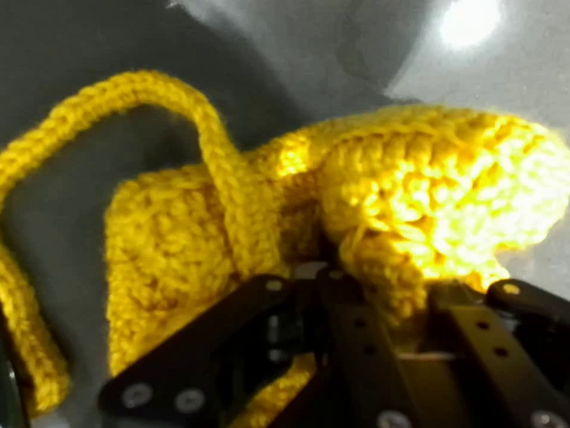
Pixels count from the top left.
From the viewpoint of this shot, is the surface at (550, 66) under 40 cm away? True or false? True.
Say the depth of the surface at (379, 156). Approximately 12.7 cm.
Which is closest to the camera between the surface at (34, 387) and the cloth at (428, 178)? The cloth at (428, 178).
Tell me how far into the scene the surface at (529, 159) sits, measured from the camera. Approximately 12.7 cm.
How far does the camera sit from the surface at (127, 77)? Approximately 15.5 cm.
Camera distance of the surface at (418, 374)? Approximately 9.1 cm.
